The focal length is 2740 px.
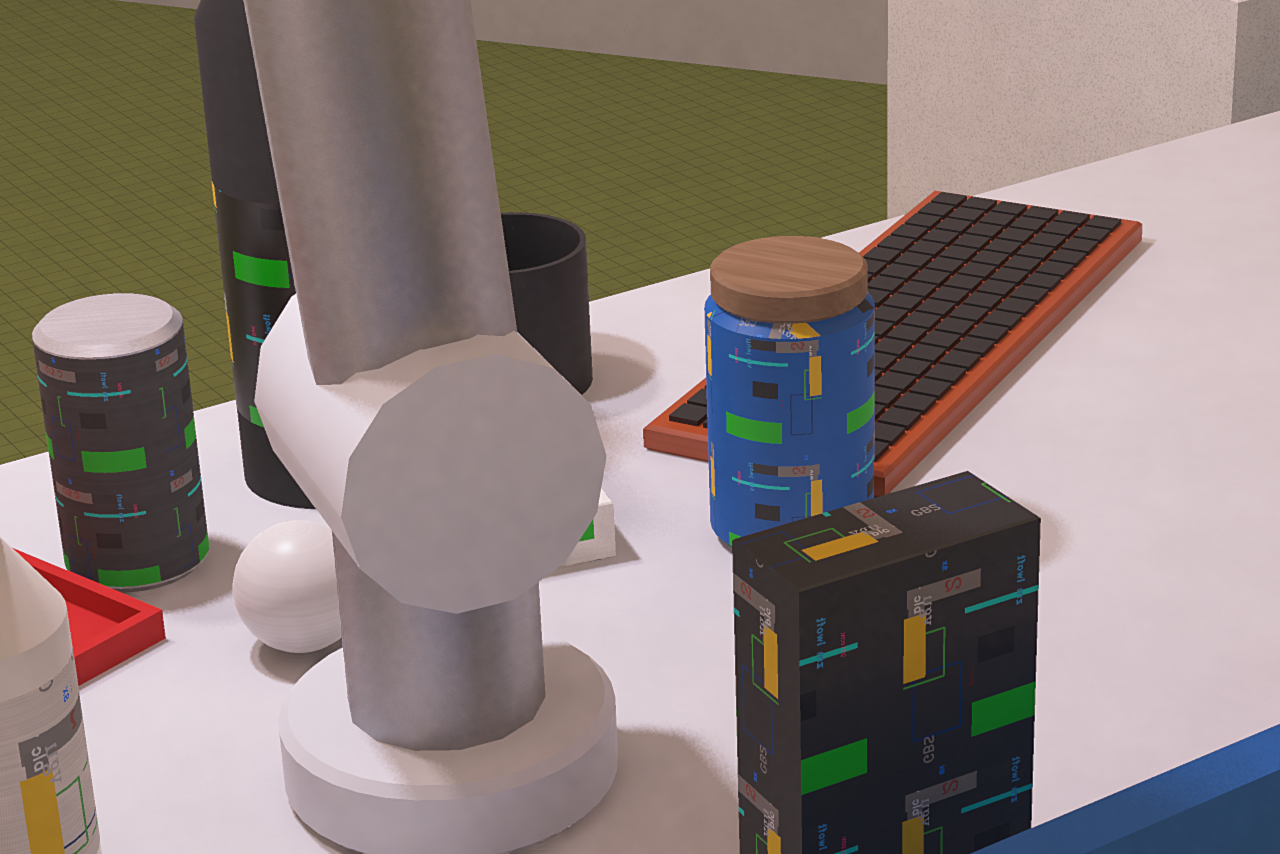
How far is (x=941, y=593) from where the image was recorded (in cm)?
89.2

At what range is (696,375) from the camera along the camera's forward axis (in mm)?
1428

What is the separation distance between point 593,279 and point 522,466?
2974 mm

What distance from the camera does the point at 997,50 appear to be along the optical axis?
2391 millimetres

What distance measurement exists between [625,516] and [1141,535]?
239 millimetres

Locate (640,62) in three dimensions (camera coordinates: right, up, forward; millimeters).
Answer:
(1, 647, 4855)

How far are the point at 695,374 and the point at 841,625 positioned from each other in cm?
56.1

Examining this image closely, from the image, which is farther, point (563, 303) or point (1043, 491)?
point (563, 303)

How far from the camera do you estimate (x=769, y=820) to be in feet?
3.021

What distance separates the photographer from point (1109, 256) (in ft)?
4.997

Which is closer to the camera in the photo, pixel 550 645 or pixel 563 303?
pixel 550 645

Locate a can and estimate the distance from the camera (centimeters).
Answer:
(122, 440), 120.0 centimeters

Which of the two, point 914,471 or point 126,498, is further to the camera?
point 914,471

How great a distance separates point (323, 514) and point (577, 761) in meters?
0.137

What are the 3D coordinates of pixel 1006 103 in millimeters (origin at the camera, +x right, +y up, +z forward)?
(321, 284, 2399)

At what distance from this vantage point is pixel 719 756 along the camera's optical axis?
1094 millimetres

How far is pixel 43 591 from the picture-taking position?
97.8 cm

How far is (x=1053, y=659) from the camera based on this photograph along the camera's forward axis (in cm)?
115.3
